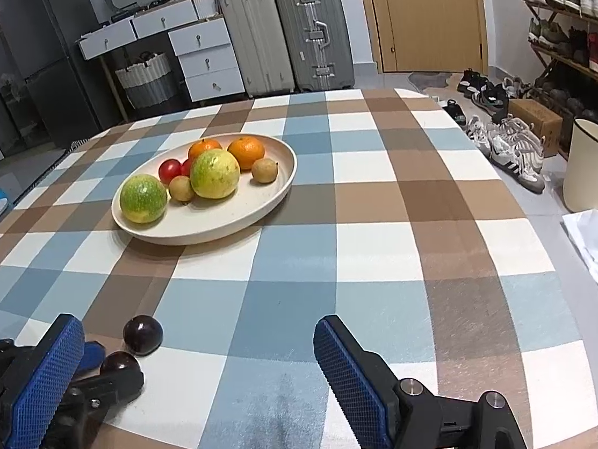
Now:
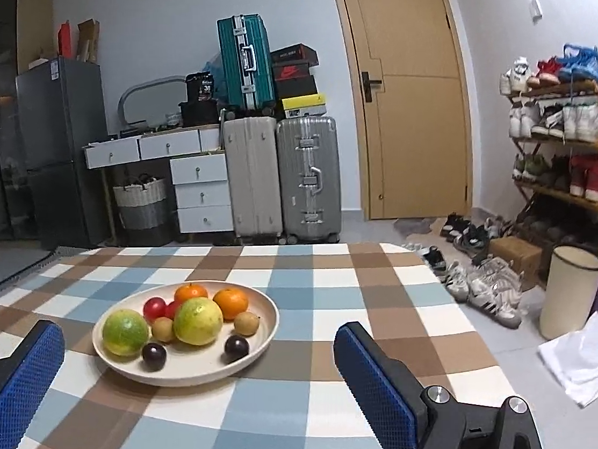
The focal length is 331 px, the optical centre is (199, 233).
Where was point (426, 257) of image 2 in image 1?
[445, 109]
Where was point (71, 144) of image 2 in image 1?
[63, 42]
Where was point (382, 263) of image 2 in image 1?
[399, 107]
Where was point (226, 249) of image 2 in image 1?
[237, 104]
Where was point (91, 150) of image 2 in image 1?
[84, 41]
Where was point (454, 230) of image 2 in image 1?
[472, 87]
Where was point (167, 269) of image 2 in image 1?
[179, 133]
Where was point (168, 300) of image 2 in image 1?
[182, 159]
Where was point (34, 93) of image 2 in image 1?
[13, 7]
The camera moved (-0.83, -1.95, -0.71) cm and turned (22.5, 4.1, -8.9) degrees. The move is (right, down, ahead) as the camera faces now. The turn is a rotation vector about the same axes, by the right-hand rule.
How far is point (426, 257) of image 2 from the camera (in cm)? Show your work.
Match in image 1: (445, 109)
Lens distortion: too large to triangulate
Depth ~ 119.1 cm
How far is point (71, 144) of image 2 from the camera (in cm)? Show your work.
Match in image 1: (63, 42)
Lens distortion: too large to triangulate
Depth ~ 215.5 cm
